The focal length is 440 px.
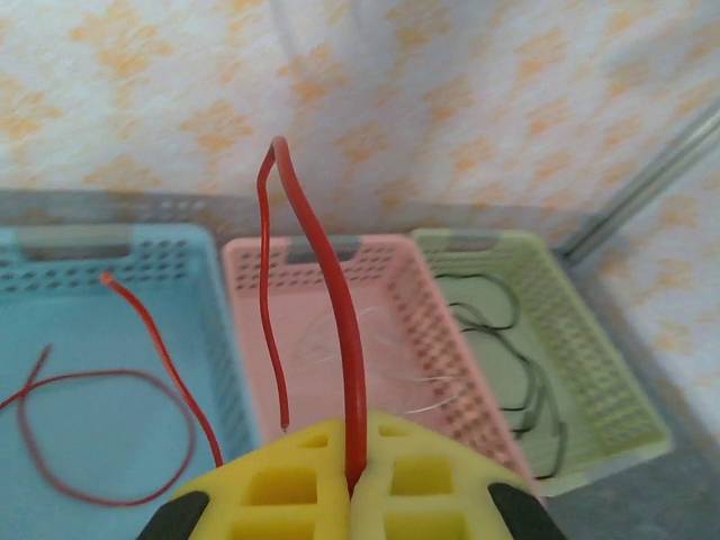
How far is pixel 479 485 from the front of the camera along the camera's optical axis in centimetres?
6.2

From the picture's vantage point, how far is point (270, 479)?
7.1 centimetres

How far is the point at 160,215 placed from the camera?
43.0 cm

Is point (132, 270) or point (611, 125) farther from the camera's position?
point (611, 125)

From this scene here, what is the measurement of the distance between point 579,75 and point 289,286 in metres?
0.38

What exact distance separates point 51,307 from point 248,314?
0.17m

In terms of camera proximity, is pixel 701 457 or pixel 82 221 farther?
pixel 701 457

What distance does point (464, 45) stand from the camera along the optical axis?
38.8cm

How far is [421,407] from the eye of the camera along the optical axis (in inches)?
18.12

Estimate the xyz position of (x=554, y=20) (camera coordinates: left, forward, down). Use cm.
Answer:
(-18.1, 39.8, -22.7)

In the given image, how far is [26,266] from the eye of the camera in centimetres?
35.6

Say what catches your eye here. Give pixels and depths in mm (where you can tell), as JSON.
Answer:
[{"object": "green basket", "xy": [606, 383], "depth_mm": 510}, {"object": "pink basket", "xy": [439, 338], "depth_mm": 455}, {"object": "red wire", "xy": [348, 327]}, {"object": "thin whitish wire", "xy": [425, 378]}, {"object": "blue basket", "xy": [147, 264], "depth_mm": 405}, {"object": "black wire", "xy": [531, 379]}]

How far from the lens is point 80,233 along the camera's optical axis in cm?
35.4

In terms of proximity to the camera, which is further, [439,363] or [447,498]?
[439,363]

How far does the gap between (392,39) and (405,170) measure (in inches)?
6.14

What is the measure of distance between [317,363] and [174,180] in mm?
223

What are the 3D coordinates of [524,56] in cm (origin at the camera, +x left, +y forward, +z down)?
(-16.3, 41.9, -20.5)

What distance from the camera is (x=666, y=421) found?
59.3cm
